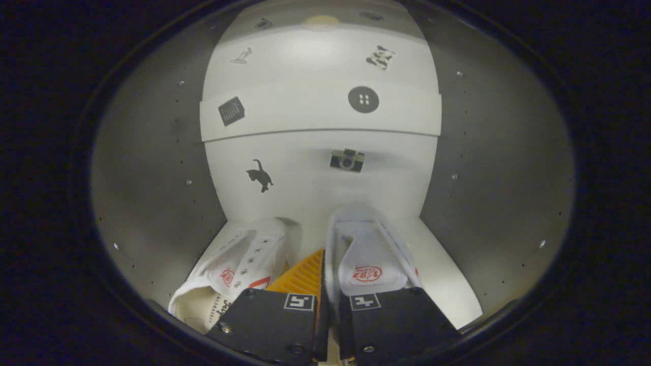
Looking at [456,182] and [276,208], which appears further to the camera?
[276,208]

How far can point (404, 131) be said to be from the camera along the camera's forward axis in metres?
0.196

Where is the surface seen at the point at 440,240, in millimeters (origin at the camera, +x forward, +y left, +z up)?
(205, -170, -90)

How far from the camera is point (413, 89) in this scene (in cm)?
16.5

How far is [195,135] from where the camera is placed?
162 mm

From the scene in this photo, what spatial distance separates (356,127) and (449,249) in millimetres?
233

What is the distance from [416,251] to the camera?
198mm

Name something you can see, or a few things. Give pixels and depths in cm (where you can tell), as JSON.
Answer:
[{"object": "black cat", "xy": [260, 176], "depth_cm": 21.6}, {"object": "button", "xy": [363, 100], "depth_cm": 17.6}, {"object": "cabinet floor", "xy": [447, 275], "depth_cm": 14.5}, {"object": "shoe cabinet", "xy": [152, 168]}, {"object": "back panel", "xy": [320, 168], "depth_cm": 21.7}]

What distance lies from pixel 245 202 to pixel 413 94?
0.305 m

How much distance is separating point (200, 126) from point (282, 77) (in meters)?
0.140

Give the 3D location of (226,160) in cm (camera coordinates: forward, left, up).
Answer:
(20.1, 14.8, 4.7)

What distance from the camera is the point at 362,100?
0.579 ft

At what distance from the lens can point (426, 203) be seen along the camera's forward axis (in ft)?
0.814

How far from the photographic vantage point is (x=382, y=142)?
0.204 metres

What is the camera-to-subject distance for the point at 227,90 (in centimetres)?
15.3

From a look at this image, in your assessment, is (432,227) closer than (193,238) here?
No

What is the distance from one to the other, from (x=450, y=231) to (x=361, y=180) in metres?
0.157
